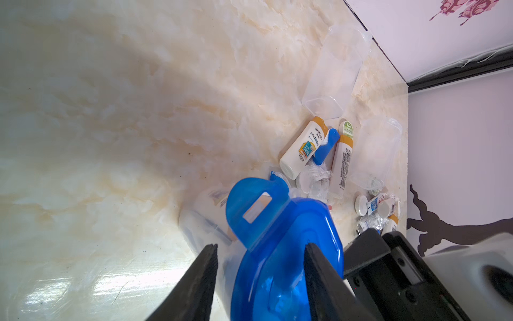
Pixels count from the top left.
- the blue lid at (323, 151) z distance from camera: 0.34 m
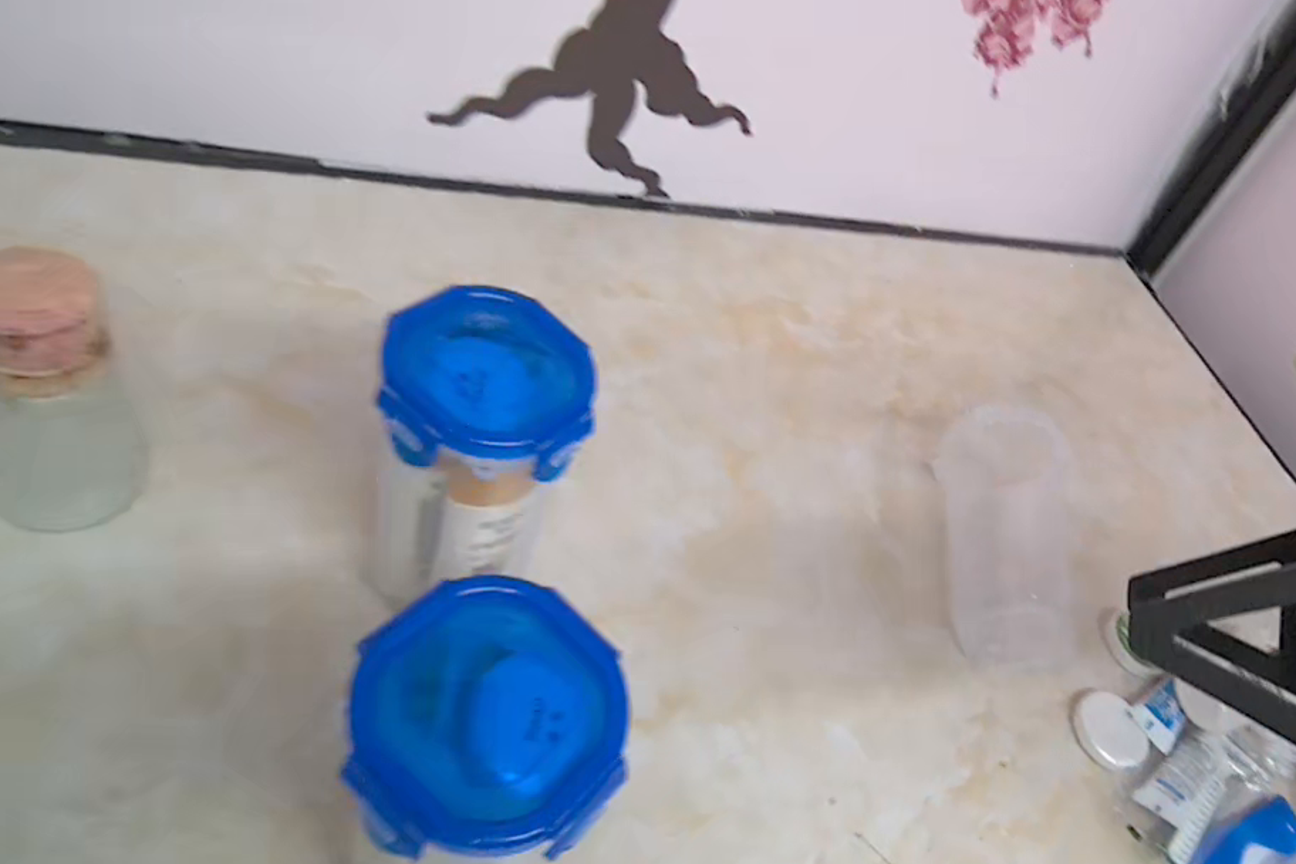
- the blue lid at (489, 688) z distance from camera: 0.30 m
